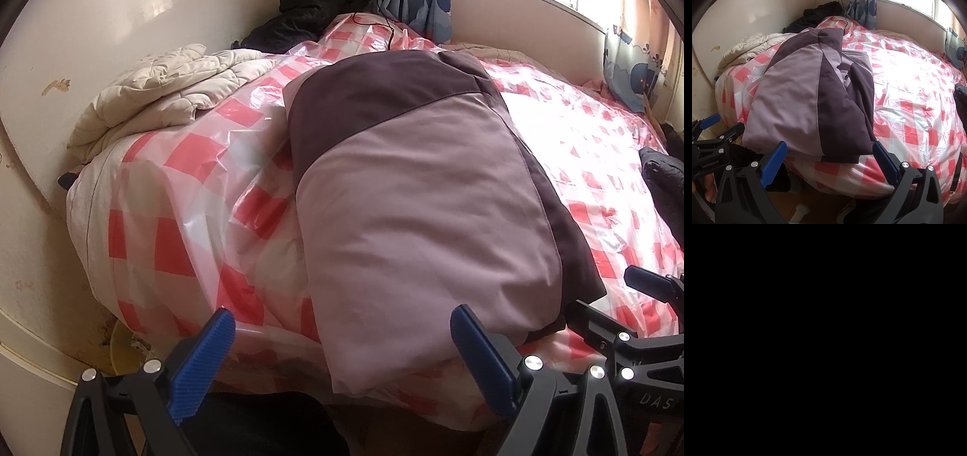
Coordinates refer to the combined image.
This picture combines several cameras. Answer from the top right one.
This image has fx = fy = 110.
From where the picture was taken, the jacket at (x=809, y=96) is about 16.3 centimeters away.
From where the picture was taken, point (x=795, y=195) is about 50.5 centimeters away.
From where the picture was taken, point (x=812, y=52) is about 18.9 centimeters away.
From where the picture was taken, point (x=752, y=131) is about 15.8 centimeters away.
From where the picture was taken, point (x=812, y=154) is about 16.6 centimeters away.
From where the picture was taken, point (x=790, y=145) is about 15.7 centimeters away.
